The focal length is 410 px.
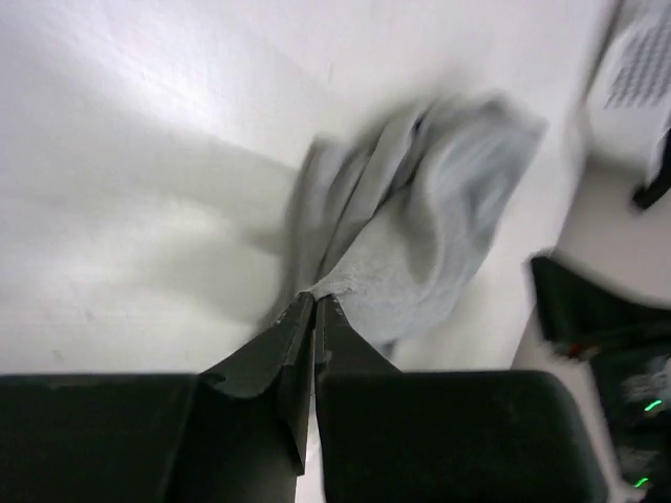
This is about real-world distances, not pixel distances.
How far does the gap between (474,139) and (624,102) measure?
1.412 feet

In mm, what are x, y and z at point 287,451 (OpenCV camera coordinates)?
(-7, 34, 71)

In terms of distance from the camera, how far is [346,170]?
9.60 inches

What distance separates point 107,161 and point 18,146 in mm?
27

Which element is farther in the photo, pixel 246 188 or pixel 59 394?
pixel 246 188

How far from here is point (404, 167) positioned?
25.4 centimetres

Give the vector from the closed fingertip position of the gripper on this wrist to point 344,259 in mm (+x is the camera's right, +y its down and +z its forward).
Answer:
(14, -16, 67)

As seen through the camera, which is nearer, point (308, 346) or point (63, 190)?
point (308, 346)

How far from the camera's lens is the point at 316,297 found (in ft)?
0.46

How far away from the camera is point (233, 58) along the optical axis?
17.6 cm

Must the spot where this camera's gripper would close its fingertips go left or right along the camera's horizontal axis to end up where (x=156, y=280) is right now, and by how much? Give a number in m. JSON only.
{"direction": "left", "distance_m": 0.071}

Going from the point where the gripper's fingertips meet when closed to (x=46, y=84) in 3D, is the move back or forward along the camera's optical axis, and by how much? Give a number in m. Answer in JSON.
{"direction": "back", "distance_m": 0.018}

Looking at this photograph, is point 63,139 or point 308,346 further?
point 63,139

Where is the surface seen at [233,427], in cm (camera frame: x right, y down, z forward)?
(-1.0, 1.9, 4.5)

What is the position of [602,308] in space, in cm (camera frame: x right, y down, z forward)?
(22.5, 4.2, 33.2)

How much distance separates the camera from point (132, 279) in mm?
171

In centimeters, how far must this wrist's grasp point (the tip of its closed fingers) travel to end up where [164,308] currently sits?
8.0

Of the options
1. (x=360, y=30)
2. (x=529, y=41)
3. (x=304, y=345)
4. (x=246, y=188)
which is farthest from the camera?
(x=529, y=41)

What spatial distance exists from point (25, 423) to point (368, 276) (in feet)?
0.62

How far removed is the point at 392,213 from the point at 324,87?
3.18 inches

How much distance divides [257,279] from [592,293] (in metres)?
0.28

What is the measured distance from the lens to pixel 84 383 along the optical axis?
3.5cm

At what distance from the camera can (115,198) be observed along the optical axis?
15.7 cm

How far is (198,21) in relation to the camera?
0.16m

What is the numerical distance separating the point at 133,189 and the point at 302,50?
10.7 centimetres

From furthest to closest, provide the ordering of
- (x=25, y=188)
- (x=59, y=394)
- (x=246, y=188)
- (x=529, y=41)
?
1. (x=529, y=41)
2. (x=246, y=188)
3. (x=25, y=188)
4. (x=59, y=394)

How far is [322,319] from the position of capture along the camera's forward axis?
0.374 ft
